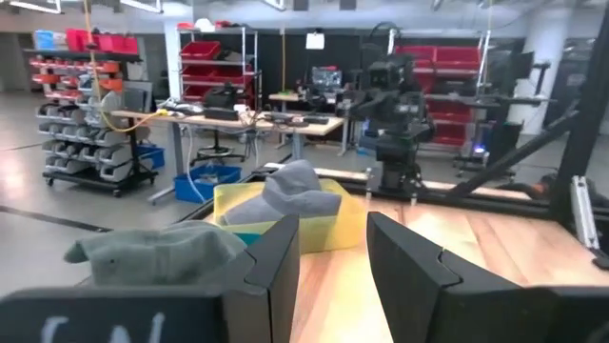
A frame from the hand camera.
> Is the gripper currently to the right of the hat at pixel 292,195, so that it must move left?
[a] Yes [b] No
[a] Yes
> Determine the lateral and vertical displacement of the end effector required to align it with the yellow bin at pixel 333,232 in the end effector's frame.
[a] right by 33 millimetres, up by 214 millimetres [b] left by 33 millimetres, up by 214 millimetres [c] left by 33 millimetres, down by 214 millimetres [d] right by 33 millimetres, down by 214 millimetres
[d] right by 33 millimetres, down by 214 millimetres
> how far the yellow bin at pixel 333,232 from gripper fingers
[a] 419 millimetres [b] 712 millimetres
[a] 419 millimetres
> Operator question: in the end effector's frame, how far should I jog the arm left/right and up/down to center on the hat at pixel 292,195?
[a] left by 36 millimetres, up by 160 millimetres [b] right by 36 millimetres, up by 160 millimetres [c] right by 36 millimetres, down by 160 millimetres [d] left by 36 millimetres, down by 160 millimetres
[d] left by 36 millimetres, down by 160 millimetres
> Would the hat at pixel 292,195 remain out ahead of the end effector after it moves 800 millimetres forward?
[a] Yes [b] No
[b] No
